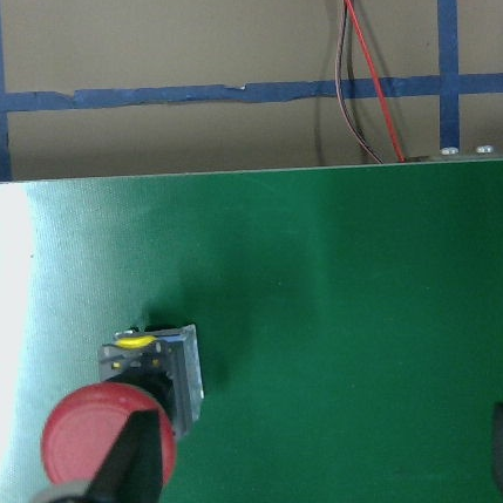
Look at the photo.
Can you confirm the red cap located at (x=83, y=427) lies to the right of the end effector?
Nope.
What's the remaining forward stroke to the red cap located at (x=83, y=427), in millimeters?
About 12 millimeters.
